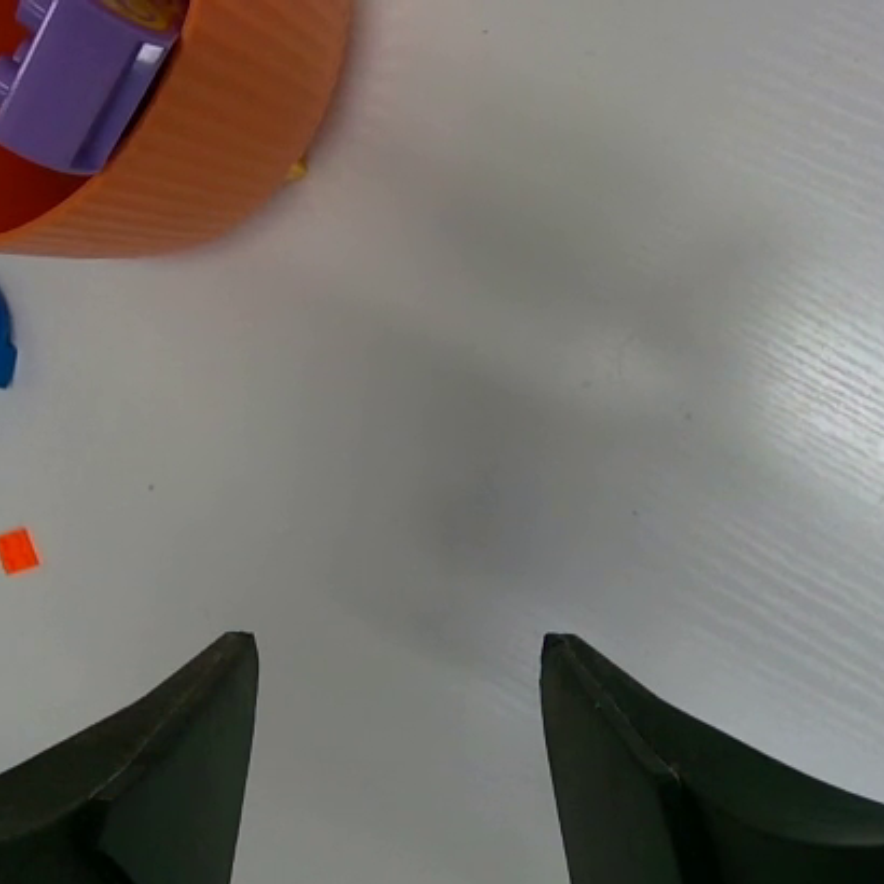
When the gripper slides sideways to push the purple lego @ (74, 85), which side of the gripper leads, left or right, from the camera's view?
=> left
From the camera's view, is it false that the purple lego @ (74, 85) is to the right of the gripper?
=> yes
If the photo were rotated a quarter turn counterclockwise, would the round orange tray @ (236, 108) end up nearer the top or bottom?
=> bottom
